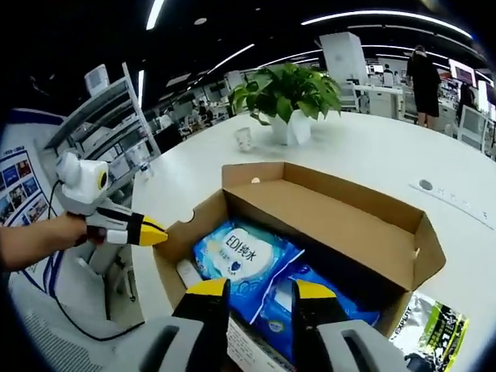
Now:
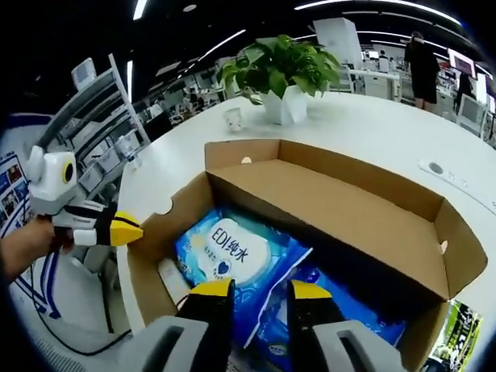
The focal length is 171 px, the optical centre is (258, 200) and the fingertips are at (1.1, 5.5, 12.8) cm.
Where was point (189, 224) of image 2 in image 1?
[206, 232]
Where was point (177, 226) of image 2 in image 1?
[196, 233]
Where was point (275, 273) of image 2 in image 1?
[275, 268]
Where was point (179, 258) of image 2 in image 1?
[197, 259]
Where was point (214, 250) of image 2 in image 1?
[228, 253]
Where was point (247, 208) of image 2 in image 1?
[255, 220]
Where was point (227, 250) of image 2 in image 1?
[239, 252]
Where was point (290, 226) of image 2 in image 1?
[289, 234]
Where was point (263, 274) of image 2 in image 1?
[266, 270]
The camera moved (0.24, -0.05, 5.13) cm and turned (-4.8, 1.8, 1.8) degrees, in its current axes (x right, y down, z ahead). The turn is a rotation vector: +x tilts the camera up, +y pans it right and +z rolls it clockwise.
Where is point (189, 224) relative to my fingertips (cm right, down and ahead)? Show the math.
Same point in image 1: (206, 232)
Lens distortion: too large to triangulate
Estimated depth ≈ 23.3 cm
Right of the camera ≈ -10.2 cm
Down from the camera ≈ 3.6 cm
From the fingertips = (right, down, depth) - fingertips = (-10.2, 3.6, 23.3) - (1.1, 5.5, 12.8) = (-11.3, -1.9, 10.5) cm
Is that point where the fingertips would close? no
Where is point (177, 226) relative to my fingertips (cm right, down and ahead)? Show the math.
Same point in image 1: (196, 233)
Lens distortion: too large to triangulate
Estimated depth ≈ 22.1 cm
Right of the camera ≈ -11.6 cm
Down from the camera ≈ 3.7 cm
From the fingertips = (right, down, depth) - fingertips = (-11.6, 3.7, 22.1) - (1.1, 5.5, 12.8) = (-12.7, -1.8, 9.3) cm
Is that point where the fingertips would close? no
